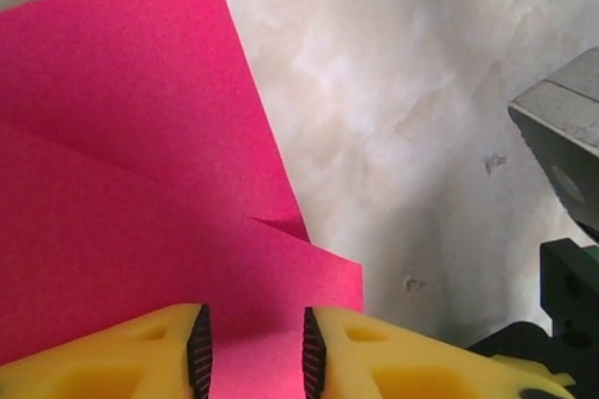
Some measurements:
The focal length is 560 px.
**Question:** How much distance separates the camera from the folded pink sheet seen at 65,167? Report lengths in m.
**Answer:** 0.074 meters or so.

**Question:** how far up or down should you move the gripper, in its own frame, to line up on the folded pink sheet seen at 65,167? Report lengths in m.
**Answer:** I'd say 0.035 meters up.

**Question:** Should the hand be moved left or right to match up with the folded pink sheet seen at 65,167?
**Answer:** Pretty sure it's left.

